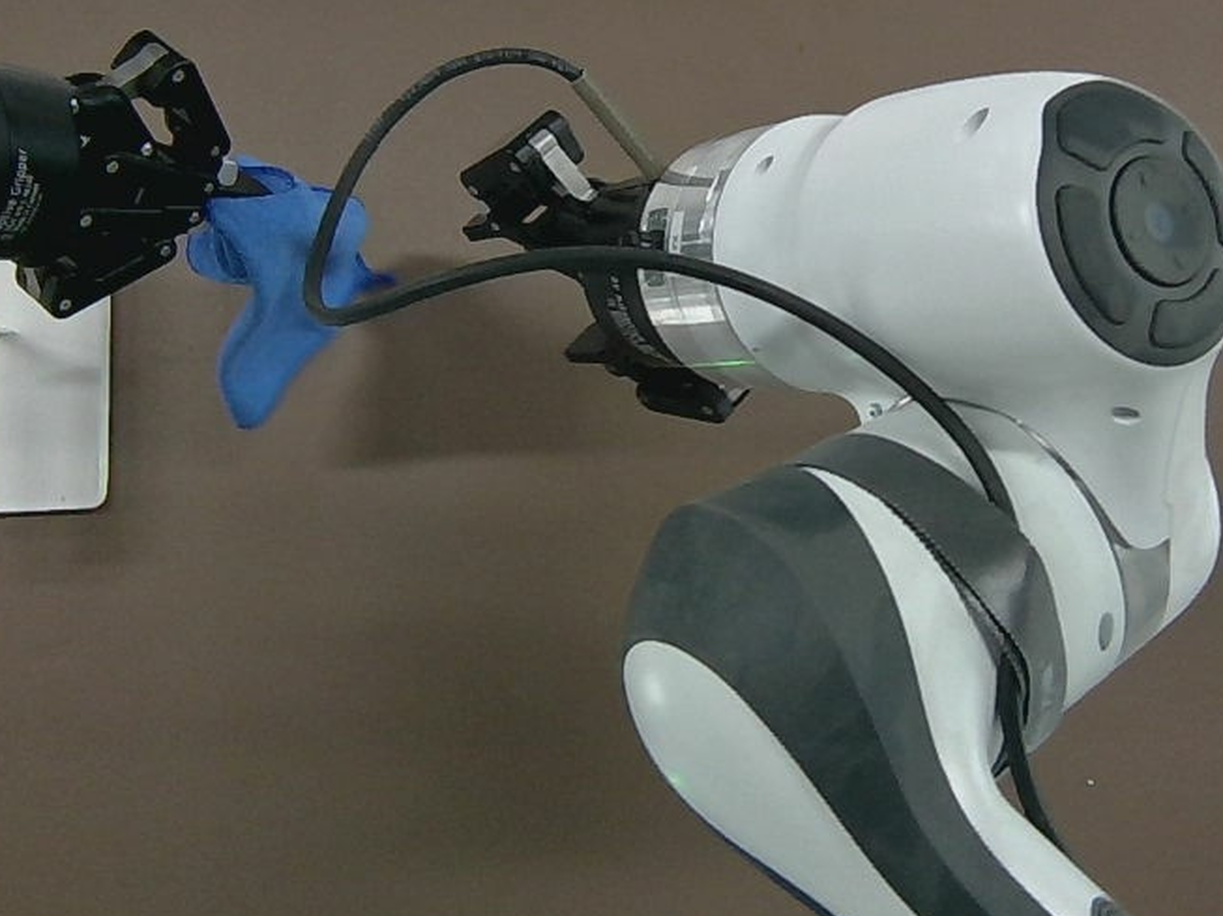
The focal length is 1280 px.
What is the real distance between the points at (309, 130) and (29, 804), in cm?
46.8
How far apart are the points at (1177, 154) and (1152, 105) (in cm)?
1.4
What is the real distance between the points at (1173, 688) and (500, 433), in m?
0.470
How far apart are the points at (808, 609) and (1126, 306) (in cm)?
9.9
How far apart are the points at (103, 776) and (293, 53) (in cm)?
48.7
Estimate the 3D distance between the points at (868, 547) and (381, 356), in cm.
62.0
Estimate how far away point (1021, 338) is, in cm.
30.2
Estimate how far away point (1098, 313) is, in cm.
28.9
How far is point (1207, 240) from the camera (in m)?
0.307
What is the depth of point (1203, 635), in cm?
83.7
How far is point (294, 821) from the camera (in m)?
0.817
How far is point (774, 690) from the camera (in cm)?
28.8
